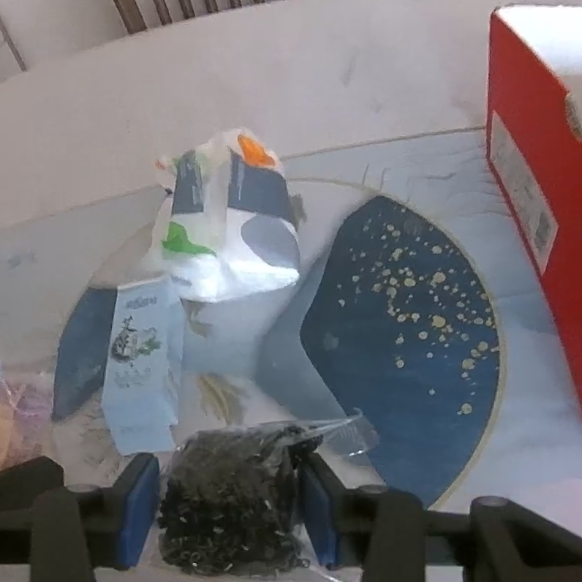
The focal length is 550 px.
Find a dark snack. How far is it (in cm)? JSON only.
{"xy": [232, 496], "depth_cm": 12.2}
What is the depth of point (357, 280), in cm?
29.1
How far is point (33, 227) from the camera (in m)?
0.393
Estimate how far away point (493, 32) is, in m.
0.240
